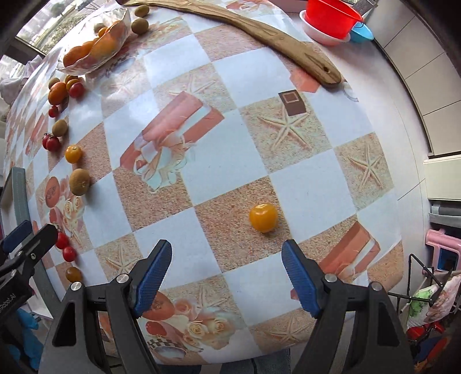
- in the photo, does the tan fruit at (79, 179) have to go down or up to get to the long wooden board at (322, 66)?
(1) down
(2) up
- (2) up
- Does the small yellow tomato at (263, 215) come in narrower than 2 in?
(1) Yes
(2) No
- (1) Yes
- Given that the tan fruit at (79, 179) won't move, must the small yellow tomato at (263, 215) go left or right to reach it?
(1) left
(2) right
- (1) left
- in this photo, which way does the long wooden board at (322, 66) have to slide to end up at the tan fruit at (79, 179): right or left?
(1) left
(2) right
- (1) left
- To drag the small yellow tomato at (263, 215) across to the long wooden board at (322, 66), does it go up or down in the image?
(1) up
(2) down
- (1) up
